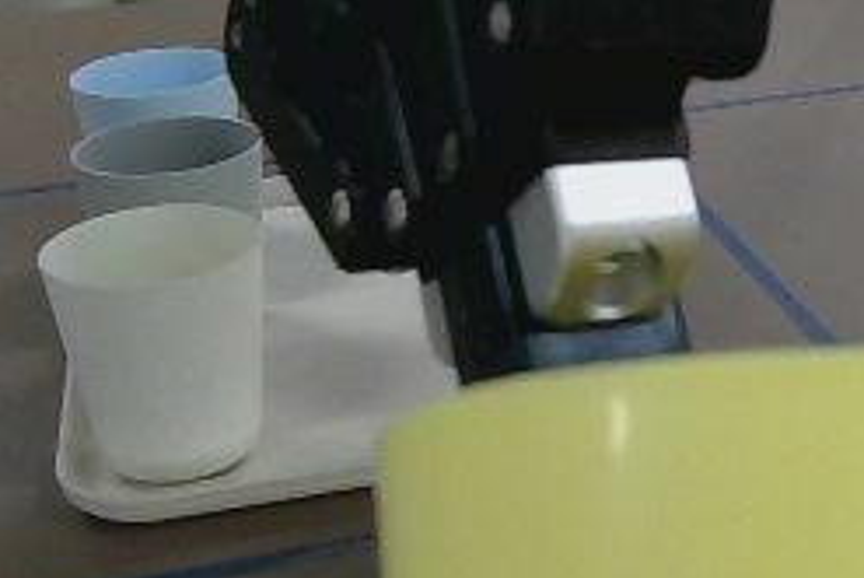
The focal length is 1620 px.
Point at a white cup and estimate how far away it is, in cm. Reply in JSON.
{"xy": [152, 285], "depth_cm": 54.2}
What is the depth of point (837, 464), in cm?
10.3
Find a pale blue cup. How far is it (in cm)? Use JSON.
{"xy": [152, 82], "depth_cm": 76.7}
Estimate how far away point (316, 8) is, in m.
0.226
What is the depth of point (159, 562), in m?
0.540
